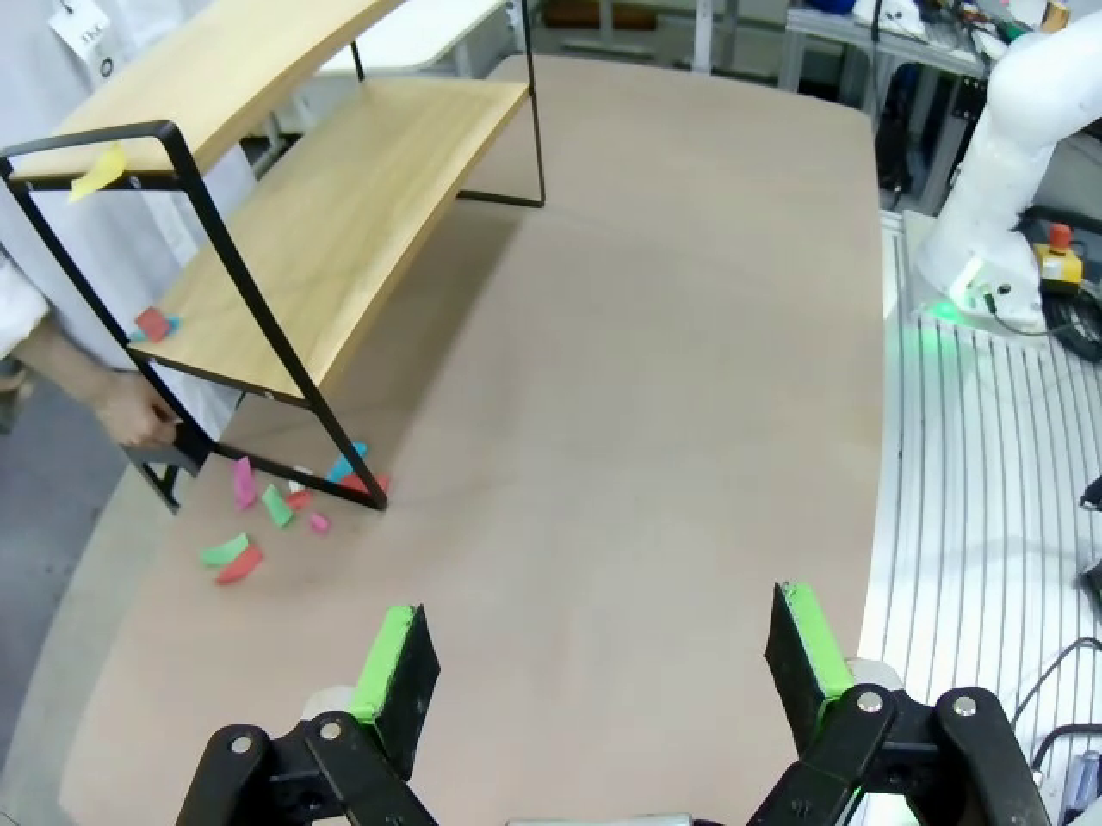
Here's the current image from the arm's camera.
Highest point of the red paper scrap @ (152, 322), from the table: 170 mm
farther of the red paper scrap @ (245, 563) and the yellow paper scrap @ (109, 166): the red paper scrap
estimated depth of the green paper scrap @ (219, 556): 483 mm
